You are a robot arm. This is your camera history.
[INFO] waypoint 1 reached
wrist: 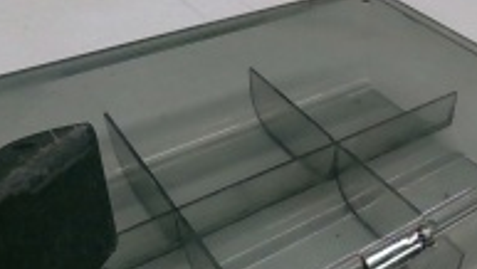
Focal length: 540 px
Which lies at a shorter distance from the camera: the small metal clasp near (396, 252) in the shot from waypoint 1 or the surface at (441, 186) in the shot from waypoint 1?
Pretty sure it's the small metal clasp near (396, 252) in the shot from waypoint 1.
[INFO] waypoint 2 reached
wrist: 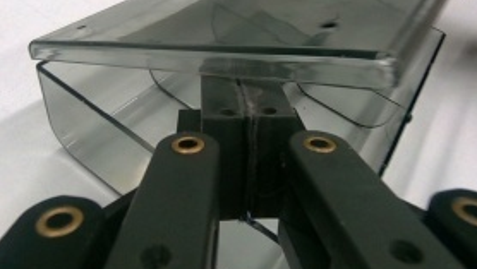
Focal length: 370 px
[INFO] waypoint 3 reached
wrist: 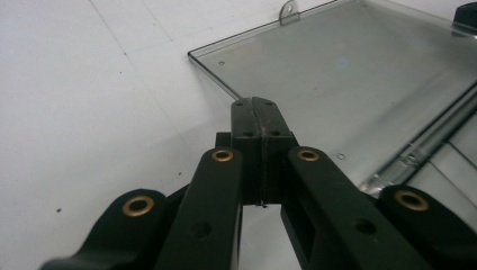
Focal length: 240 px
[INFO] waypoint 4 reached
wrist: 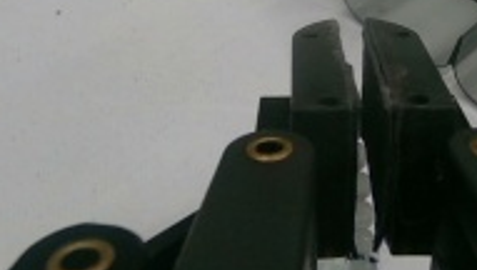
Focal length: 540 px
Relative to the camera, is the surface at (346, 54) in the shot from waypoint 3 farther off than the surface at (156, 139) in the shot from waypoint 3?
yes
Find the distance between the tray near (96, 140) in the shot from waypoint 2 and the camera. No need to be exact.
5 inches.
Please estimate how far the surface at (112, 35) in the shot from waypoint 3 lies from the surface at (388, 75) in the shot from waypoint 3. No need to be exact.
They're about 8 inches apart.
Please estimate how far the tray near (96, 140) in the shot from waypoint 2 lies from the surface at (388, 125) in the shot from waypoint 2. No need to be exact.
About 6 inches apart.
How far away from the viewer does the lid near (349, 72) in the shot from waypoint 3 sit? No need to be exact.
It's about 7 inches away.
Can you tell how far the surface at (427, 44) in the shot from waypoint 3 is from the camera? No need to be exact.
Estimated at 8 inches.
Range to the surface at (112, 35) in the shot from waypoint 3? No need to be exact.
The camera is 6 inches from the surface at (112, 35) in the shot from waypoint 3.
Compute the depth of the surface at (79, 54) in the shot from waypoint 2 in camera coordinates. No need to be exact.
That's 5 inches.
